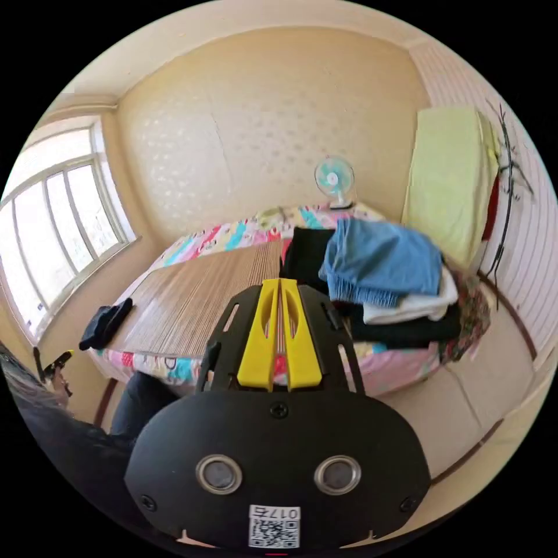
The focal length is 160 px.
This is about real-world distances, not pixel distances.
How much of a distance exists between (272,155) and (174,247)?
1.379 meters

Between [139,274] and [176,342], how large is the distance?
5.321 ft

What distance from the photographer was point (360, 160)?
1.278 metres

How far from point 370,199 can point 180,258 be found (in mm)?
2026

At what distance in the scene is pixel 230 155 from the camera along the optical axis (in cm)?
129.1

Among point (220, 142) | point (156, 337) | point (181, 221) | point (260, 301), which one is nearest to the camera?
point (260, 301)

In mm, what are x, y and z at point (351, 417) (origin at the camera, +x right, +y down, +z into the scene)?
(25, 44, 41)

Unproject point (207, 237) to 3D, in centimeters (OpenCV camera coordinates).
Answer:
(-68.0, -46.3, 149.1)

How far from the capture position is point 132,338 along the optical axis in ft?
1.994

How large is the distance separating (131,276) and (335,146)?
2.584m

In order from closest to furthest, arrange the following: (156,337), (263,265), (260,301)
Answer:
(260,301)
(156,337)
(263,265)

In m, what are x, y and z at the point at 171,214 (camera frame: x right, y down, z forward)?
(-1.287, -0.849, 1.649)

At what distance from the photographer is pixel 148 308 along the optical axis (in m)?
0.778

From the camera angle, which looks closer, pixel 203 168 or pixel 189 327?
pixel 189 327

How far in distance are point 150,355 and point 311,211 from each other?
1560mm

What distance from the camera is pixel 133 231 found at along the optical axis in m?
1.489

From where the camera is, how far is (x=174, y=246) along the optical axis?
5.238 ft

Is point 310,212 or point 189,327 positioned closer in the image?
point 189,327

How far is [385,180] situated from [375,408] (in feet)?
7.008

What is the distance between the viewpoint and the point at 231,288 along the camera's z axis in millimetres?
746

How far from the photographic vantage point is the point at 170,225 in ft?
5.672

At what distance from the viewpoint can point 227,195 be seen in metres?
1.537

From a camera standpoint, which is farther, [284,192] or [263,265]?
[284,192]
